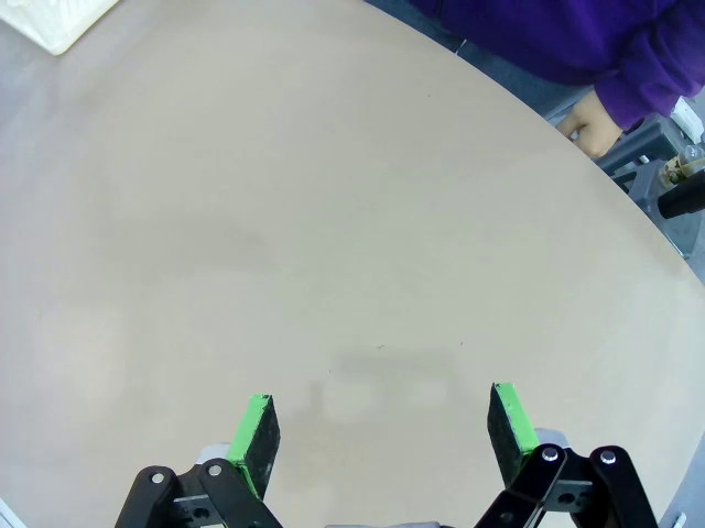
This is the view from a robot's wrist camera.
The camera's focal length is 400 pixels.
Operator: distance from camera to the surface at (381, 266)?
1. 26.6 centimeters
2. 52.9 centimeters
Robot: 1
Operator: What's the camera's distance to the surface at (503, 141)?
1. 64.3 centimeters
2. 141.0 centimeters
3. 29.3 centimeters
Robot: 3
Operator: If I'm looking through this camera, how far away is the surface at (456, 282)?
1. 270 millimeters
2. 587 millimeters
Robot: 1
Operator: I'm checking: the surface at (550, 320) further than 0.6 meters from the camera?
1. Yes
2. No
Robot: 2
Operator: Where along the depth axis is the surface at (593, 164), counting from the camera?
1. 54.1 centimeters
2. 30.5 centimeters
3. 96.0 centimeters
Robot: 2
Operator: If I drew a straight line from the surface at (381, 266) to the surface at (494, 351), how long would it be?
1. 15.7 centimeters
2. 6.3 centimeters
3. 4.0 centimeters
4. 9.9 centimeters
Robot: 4
